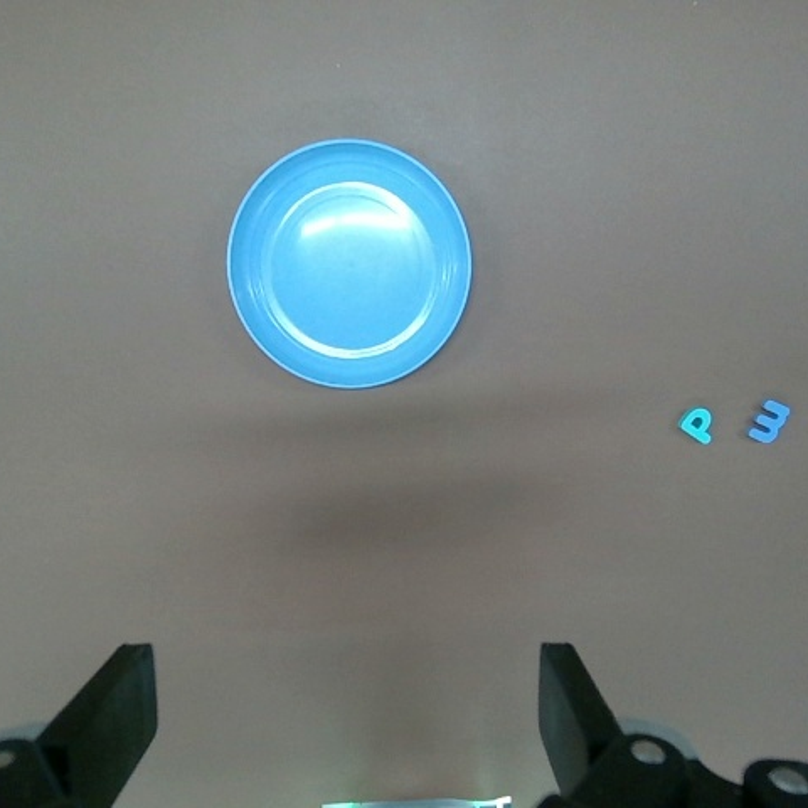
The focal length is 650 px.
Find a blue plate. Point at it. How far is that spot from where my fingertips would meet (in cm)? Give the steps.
Where the fingertips would meet: pixel (349, 658), depth ≈ 16.4 cm
Blue plate: pixel (349, 251), depth ≈ 54.2 cm
Ahead = object depth - fingertip depth = 54.2 - 16.4 = 37.8 cm
Right of the fingertips ≈ -2.4 cm
Down from the fingertips ≈ -19.5 cm
Straight-line distance = √(ahead² + right² + down²) = √(37.8² + (-2.4)² + (-19.5)²) = 42.6 cm
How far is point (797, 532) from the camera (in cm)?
59.4
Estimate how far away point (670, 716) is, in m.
0.64
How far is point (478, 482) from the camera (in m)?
0.59
